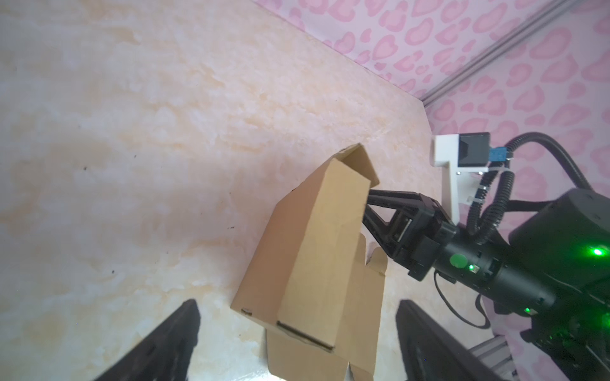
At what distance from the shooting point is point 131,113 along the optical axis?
0.278m

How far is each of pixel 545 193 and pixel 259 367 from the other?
77.8 cm

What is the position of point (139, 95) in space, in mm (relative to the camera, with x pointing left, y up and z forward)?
(215, 120, 290)

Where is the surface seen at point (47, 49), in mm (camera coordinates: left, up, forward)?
(298, 157, 253)

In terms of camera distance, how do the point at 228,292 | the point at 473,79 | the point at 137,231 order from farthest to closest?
the point at 473,79, the point at 228,292, the point at 137,231

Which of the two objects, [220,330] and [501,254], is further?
[220,330]

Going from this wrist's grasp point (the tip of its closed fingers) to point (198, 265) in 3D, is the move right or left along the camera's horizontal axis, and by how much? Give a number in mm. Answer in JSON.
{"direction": "left", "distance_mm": 122}

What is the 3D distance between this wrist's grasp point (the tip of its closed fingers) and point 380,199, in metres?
0.182

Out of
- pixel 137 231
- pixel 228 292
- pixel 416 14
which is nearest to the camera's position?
pixel 137 231

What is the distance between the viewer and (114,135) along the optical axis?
261 millimetres

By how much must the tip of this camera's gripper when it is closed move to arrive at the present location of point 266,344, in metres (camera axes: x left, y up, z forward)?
(0.041, -0.133, 0.176)

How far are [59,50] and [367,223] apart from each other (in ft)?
1.387

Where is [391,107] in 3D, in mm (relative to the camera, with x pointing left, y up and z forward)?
(-284, 236, 651)

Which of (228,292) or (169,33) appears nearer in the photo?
(228,292)

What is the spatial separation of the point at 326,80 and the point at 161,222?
456 millimetres

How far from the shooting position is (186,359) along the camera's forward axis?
84mm

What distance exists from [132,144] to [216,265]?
177 millimetres

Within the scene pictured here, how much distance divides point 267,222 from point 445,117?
78.5cm

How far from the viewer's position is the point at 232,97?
367mm

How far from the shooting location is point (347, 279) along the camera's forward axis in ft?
0.511

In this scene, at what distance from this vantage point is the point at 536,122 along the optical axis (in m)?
0.580

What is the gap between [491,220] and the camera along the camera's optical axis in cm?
20.1

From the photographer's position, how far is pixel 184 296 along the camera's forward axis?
0.803 feet

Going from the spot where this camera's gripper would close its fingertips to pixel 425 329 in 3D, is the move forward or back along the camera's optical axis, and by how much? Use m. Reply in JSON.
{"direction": "back", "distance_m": 0.020}

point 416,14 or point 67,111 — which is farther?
point 416,14

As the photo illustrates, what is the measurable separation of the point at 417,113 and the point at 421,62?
0.145 metres

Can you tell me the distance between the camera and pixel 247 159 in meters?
0.342
